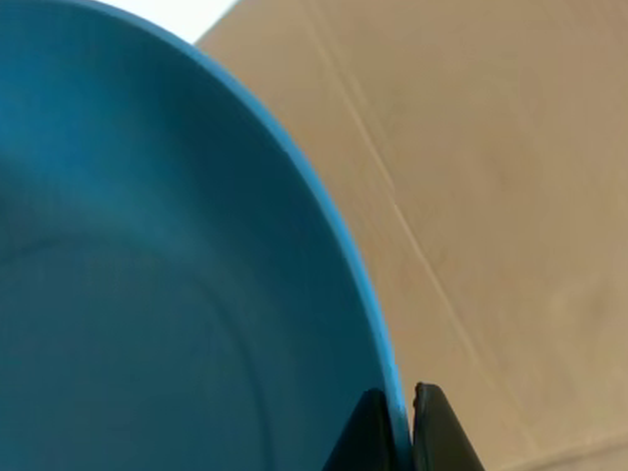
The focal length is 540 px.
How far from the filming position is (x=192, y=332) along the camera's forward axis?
147mm

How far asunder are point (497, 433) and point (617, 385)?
0.089 metres

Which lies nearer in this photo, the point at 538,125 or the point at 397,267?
the point at 538,125

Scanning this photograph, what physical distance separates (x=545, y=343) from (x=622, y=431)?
0.072 metres

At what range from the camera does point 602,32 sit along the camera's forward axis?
29.8 centimetres

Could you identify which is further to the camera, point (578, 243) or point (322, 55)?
point (322, 55)

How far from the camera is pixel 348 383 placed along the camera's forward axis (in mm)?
123

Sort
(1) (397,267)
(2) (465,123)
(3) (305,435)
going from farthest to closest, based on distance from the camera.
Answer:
(1) (397,267) → (2) (465,123) → (3) (305,435)

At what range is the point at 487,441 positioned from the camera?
0.367 meters

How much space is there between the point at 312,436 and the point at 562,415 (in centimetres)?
26.9

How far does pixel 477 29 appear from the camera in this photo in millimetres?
335

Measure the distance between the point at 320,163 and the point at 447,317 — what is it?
147 mm

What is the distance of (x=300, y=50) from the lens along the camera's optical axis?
1.332ft

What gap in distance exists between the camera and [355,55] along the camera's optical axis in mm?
382

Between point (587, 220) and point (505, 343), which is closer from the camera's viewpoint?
point (587, 220)

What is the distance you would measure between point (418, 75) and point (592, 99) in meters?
0.113

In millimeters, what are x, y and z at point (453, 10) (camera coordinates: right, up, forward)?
(91, 146, 342)

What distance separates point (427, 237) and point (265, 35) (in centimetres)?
19.8

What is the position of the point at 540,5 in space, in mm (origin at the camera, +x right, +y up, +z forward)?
(138, 141, 314)

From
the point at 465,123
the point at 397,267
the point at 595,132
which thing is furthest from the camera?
the point at 397,267

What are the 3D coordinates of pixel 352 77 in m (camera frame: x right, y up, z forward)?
(0.028, 0.113, 0.386)

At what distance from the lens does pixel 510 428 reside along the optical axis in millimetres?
357

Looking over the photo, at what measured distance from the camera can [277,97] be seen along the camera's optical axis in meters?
0.423
